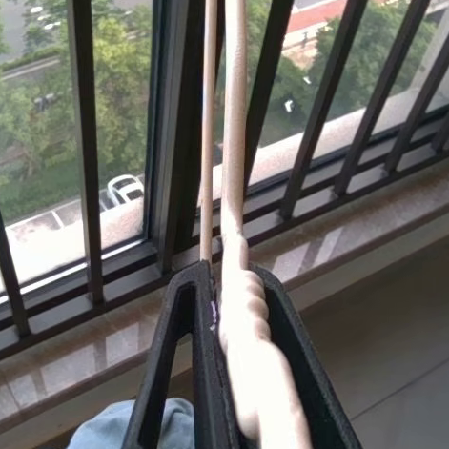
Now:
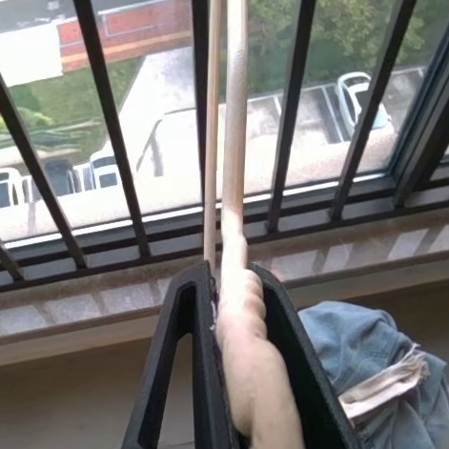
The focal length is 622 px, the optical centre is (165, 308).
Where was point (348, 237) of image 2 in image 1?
[118, 320]
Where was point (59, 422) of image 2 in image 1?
out of view
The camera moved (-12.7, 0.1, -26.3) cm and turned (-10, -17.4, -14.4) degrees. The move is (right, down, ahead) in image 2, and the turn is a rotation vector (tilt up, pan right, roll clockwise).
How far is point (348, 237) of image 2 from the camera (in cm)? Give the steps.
In image 1: (118, 320)
Lens distortion: small
Corrected for the turn = (118, 320) rotated by (10, 17.4, 14.4) degrees = (321, 222)
Parallax in x = 321 − 348 = -27 px
Pixels from centre = 321 − 165 = 156 px
Depth = (focal length × move right − pixels from centre × move ahead) ÷ parallax = (622 × (-12.7) − 156 × (-26.3)) ÷ (-27) = (-7899.4 − (-4102.8)) ÷ (-27) = -3796.6 ÷ (-27) = 140.6 cm
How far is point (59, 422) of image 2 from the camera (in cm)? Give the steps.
In image 1: out of view, so can't triangulate
Estimated depth ≈ 144.5 cm
